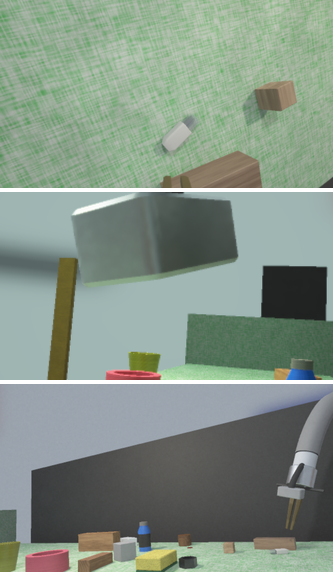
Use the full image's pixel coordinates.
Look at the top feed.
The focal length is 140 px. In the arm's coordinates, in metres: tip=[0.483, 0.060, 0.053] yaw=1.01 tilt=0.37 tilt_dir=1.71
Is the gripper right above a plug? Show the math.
Plug: at (179, 133)
Where the gripper would land: (153, 145)
Gap right in the image ≈ 0.024 m
Gap up in the image ≈ 0.014 m
Image right, in the arm's axes = (cos(yaw), sin(yaw)) = (cos(1.01), sin(1.01)) = (0.532, 0.847)
Image up, in the arm's axes = (-sin(yaw), cos(yaw)) = (-0.847, 0.532)
Move = gap right * image right + gap up * image up = 0.024 * (0.532, 0.847) + 0.014 * (-0.847, 0.532) = (0.001, 0.028) m
Goal = tip + move = (0.483, 0.060) + (0.001, 0.028) = (0.484, 0.088) m
Distance to move = sqrt(0.001^2 + 0.028^2) = 0.028 m
Lined up (within 0.02 m)? 0.028 >= 0.02, so no
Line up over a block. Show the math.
Block: at (217, 186)
Where the gripper would land: (153, 145)
Gap right in the image ≈ 0.059 m
Gap up in the image ≈ -0.039 m
Image right, in the arm's axes = (cos(yaw), sin(yaw)) = (cos(1.01), sin(1.01)) = (0.532, 0.847)
Image up, in the arm's axes = (-sin(yaw), cos(yaw)) = (-0.847, 0.532)
Move = gap right * image right + gap up * image up = 0.059 * (0.532, 0.847) + (-0.039) * (-0.847, 0.532) = (0.064, 0.029) m
Goal = tip + move = (0.483, 0.060) + (0.064, 0.029) = (0.547, 0.089) m
Distance to move = sqrt(0.064^2 + 0.029^2) = 0.070 m
Lined up before moving (within 0.02 m)? 0.070 >= 0.02, so no
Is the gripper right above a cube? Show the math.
Cube: at (276, 95)
Where the gripper would land: (153, 145)
Gap right in the image ≈ 0.138 m
Gap up in the image ≈ 0.053 m
Image right, in the arm's axes = (cos(yaw), sin(yaw)) = (cos(1.01), sin(1.01)) = (0.532, 0.847)
Image up, in the arm's axes = (-sin(yaw), cos(yaw)) = (-0.847, 0.532)
Move = gap right * image right + gap up * image up = 0.138 * (0.532, 0.847) + 0.053 * (-0.847, 0.532) = (0.029, 0.145) m
Goal = tip + move = (0.483, 0.060) + (0.029, 0.145) = (0.512, 0.205) m
Distance to move = sqrt(0.029^2 + 0.145^2) = 0.148 m
Lined up (within 0.02 m)? 0.148 >= 0.02, so no
